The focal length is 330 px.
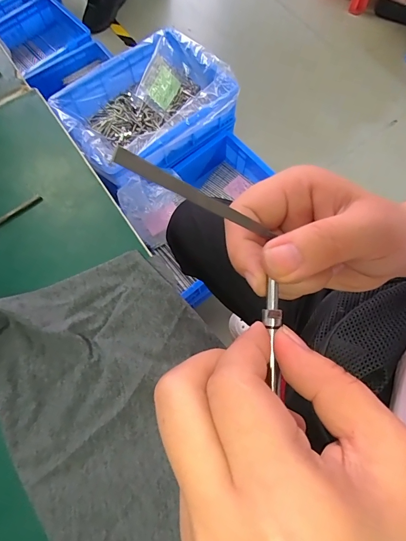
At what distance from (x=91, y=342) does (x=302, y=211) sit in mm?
164

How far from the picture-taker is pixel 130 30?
1.323 m

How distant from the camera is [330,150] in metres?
1.224

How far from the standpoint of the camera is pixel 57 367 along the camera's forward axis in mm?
225

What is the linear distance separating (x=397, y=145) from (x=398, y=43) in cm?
39.7

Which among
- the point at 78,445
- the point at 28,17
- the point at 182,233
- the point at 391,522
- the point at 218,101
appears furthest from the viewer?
the point at 28,17

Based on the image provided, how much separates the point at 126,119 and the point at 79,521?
89.8 centimetres

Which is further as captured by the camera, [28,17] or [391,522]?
[28,17]

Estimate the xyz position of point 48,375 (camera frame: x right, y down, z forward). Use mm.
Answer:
(-104, 71, 224)

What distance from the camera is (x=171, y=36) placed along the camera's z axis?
86.4 cm

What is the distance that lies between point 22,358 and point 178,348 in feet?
0.344

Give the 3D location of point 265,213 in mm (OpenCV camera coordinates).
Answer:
(29, -26, 153)

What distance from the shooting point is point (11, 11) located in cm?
115.1

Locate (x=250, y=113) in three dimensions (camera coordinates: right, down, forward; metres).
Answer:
(0.170, -0.568, 1.195)

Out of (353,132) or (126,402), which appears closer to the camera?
(126,402)

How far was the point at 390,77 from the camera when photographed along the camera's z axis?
120.6 centimetres

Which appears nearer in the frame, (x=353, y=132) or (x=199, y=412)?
(x=199, y=412)

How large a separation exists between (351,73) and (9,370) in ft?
4.752

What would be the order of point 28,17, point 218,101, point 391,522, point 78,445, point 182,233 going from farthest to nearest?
point 28,17 → point 218,101 → point 182,233 → point 78,445 → point 391,522

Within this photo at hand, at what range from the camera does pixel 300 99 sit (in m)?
1.234

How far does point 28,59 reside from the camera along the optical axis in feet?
3.851

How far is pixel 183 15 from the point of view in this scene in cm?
131.6

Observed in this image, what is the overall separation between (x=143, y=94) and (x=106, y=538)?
0.886m
